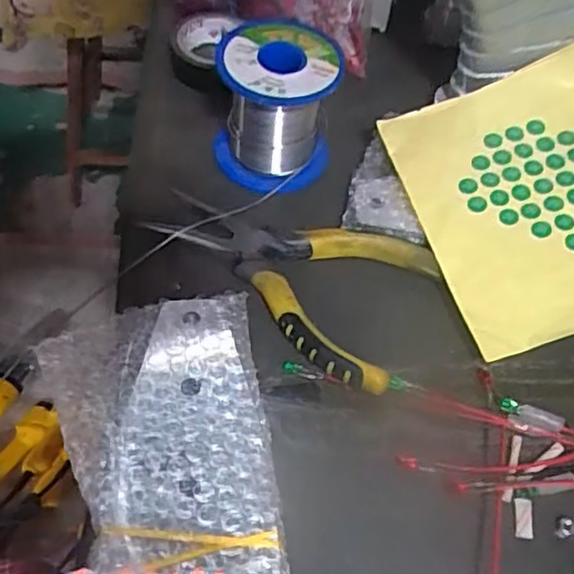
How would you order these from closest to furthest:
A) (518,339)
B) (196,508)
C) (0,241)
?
(196,508), (518,339), (0,241)

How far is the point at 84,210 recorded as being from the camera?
1452 mm

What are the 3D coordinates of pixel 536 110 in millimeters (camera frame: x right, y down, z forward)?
(138, -96, 366)

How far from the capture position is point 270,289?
0.32m

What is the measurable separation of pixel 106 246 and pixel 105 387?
1152mm

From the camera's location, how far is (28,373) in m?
1.12

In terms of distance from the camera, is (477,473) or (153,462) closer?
(153,462)

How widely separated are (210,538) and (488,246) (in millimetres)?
204

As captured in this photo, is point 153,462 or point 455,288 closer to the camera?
point 153,462

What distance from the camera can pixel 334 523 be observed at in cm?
26.0

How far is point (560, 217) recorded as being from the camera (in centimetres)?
33.4

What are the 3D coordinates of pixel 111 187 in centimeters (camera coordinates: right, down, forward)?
(-40.3, -22.5, 147.0)

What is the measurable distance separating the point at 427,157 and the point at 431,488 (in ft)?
0.60

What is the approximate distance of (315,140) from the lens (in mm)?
367

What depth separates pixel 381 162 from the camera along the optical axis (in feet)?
1.23

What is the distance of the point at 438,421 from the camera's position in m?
0.29

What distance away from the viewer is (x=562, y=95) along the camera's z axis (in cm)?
36.5

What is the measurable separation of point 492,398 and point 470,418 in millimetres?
16

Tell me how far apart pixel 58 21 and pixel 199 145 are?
0.79m

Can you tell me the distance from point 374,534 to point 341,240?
150mm

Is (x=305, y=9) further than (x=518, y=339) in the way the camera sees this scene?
Yes

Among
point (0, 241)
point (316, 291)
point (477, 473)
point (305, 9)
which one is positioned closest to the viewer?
point (477, 473)

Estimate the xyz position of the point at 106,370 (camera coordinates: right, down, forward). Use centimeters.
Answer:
(-7.9, 3.7, 27.5)
